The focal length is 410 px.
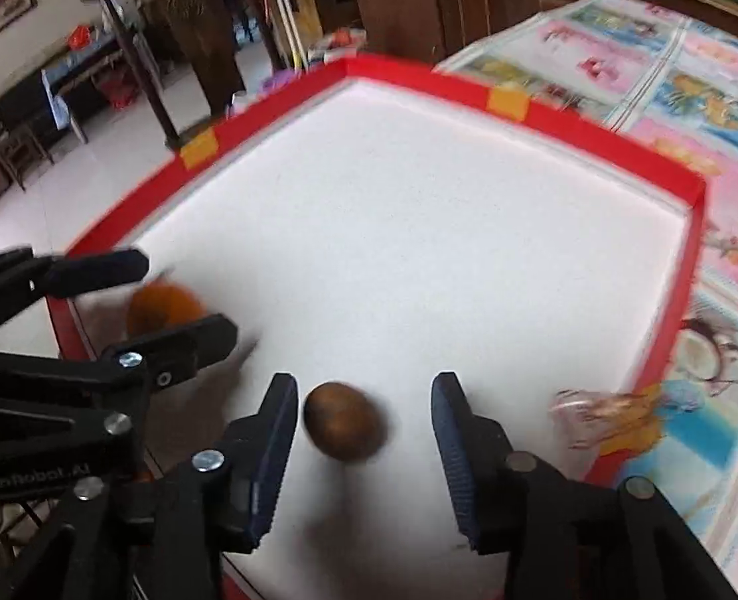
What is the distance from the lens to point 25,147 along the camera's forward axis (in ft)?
7.962

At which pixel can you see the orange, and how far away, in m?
(160,307), 0.149 m

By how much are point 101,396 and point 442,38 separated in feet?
5.058

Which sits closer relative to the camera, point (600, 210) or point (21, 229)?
point (600, 210)

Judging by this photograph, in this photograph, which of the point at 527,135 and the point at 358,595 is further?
the point at 527,135

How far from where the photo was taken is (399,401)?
0.140 meters

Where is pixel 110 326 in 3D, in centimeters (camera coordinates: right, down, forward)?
(-13.4, 1.5, 18.2)

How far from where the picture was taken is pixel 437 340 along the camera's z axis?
0.496 feet

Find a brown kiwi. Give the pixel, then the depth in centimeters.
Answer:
(343, 422), 12.1 centimeters

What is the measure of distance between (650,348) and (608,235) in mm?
63

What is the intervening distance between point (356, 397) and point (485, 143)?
0.166 meters

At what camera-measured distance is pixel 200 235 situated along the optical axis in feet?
0.681

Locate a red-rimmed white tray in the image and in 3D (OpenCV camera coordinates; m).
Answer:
(691, 203), at (0.165, -0.047, 0.156)

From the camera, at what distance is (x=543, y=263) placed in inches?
6.43

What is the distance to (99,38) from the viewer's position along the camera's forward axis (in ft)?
7.656

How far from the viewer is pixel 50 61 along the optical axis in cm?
254.6

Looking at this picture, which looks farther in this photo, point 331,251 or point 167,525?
point 331,251

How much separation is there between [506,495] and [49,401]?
0.116 metres

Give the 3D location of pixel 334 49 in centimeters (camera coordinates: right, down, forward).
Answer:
(-14.6, -109.0, 153.9)

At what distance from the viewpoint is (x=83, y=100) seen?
8.796ft
